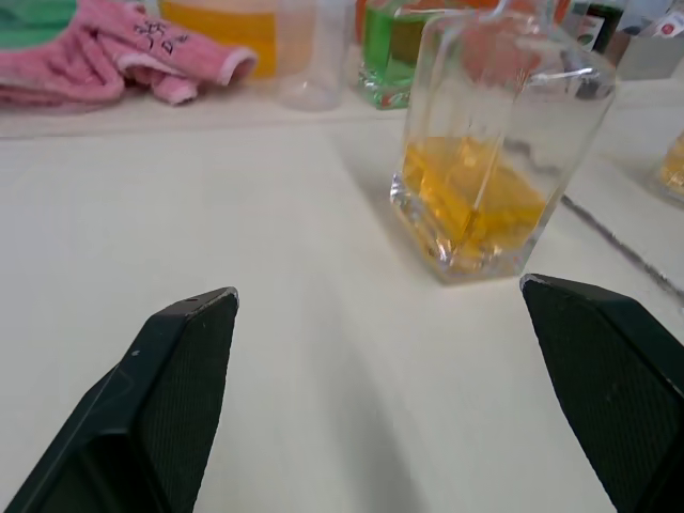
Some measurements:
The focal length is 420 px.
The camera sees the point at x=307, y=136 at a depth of 33.6 centimetres.
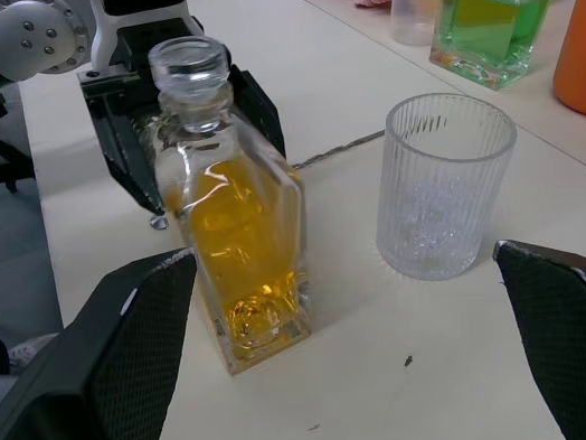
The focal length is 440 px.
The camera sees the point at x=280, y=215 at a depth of 18.2 centimetres.
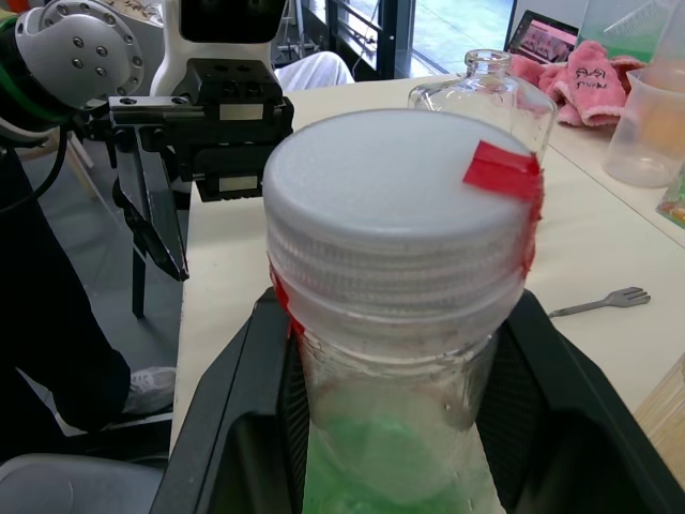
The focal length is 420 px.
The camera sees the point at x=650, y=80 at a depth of 38.6 centimetres.
